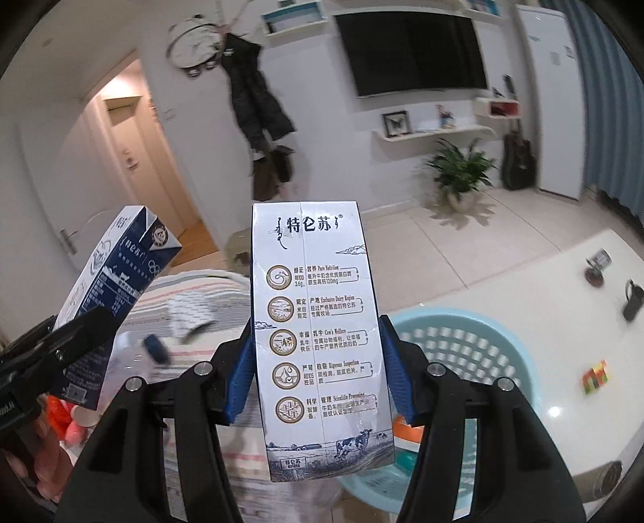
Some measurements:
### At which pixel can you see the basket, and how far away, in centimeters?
503,354, 24.1 cm

